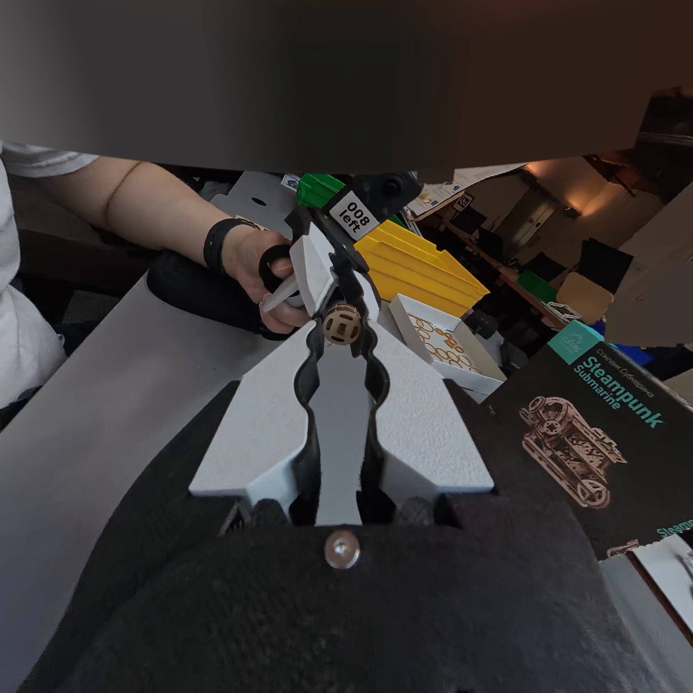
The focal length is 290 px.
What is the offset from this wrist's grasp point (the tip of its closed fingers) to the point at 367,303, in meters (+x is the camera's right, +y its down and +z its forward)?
(0.016, -0.016, 0.042)

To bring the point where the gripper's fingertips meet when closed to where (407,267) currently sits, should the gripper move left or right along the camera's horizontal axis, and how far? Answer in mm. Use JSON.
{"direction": "right", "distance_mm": 112}

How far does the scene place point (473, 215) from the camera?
470.3 cm

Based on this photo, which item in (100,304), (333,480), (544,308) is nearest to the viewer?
(333,480)

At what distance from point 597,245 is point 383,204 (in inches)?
82.79

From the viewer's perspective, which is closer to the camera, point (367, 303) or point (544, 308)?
point (367, 303)

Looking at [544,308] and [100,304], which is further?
[544,308]

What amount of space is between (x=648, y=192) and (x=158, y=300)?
6.705m

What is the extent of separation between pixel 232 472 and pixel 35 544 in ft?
0.506

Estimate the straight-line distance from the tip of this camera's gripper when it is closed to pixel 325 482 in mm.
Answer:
144

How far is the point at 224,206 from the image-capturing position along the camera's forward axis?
1.790ft

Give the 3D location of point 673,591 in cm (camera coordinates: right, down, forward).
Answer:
(36.2, 27.2, 32.2)

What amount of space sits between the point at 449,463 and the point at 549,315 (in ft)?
6.953

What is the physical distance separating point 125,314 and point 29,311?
0.240 ft

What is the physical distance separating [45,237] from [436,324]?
25.68 inches

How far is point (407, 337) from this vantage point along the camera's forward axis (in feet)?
1.557

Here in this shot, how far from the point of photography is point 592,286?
1.815 metres

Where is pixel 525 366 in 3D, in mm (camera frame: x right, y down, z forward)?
(233, 26, 380)

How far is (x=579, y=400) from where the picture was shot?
1.030ft

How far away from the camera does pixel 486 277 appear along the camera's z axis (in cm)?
238.1

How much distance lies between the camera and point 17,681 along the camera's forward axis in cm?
11.1

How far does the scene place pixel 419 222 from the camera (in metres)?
4.290

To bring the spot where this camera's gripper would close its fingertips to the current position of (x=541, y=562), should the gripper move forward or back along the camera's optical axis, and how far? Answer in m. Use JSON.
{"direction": "back", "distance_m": 0.101}

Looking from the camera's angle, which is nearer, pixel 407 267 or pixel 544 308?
pixel 407 267

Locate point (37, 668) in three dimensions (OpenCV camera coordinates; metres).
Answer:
(-0.044, 0.046, 0.042)

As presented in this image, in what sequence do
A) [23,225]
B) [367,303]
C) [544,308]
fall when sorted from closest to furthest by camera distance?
1. [367,303]
2. [23,225]
3. [544,308]

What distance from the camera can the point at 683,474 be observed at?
23.5 centimetres
